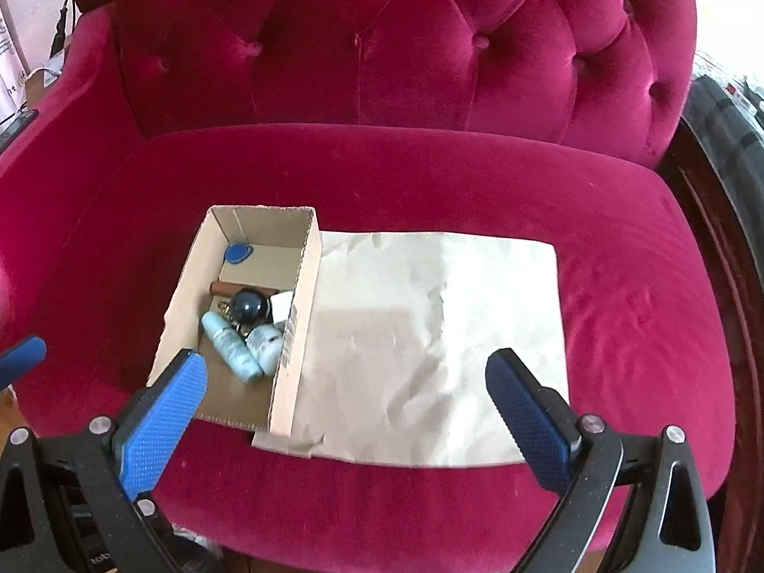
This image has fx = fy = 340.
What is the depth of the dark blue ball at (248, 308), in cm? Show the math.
True size ≈ 3.5 cm
Edge pixels: (242, 288), (254, 326)
Size in the image = √((254 − 242)² + (326 − 288)²) = 40 px
Depth = focal length × true size ÷ size in the image = 340 × 3.5 ÷ 40 = 29.8 cm
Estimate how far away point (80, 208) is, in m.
0.445
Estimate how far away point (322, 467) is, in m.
0.257
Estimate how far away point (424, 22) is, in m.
0.398
